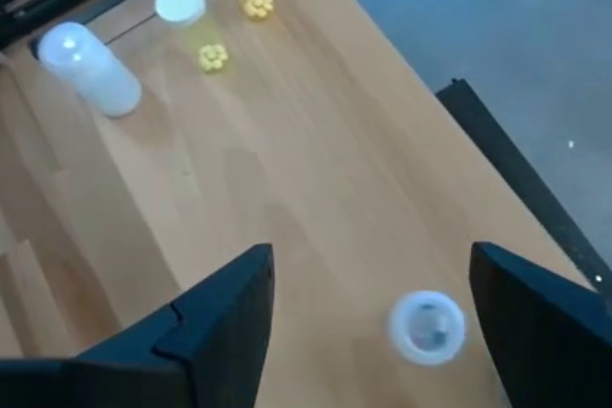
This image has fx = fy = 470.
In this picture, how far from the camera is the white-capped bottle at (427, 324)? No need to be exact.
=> 204 millimeters
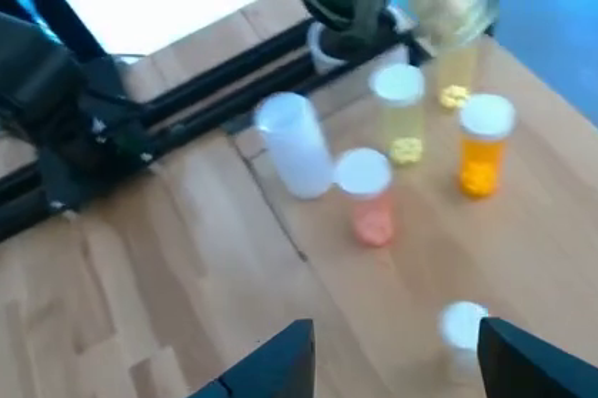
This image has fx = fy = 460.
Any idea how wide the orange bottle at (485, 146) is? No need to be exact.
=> 22 millimeters
